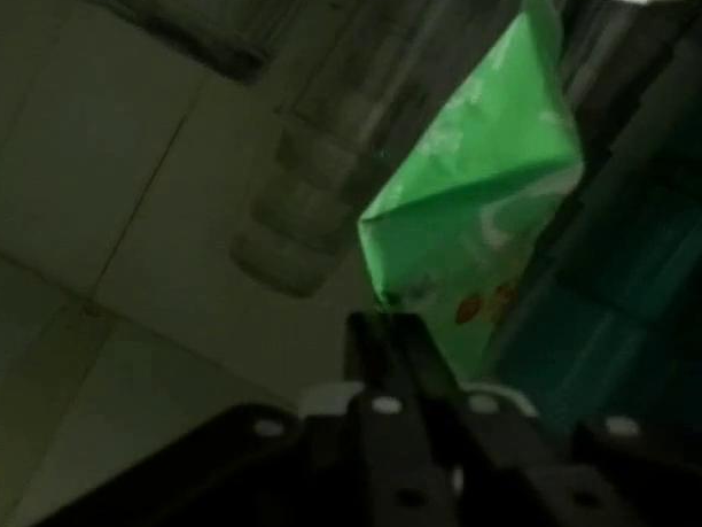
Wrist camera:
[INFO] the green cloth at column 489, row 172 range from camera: 160 millimetres
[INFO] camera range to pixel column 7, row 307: 387 millimetres
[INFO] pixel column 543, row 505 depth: 99 millimetres
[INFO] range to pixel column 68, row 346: 384 millimetres
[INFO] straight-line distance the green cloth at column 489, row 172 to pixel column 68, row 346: 280 millimetres
